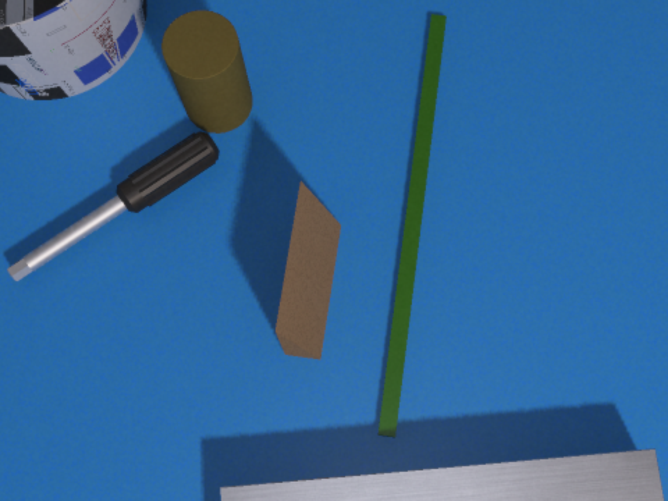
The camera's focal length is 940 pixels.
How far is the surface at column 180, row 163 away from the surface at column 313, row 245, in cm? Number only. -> 9
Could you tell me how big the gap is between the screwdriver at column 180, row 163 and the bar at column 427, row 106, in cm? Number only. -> 10
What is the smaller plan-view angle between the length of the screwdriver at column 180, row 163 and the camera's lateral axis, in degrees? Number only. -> 36
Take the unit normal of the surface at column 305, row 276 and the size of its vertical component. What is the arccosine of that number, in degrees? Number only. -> 73
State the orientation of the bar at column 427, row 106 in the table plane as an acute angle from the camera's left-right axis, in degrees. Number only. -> 82
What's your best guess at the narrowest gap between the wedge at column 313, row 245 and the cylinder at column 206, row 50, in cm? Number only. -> 7
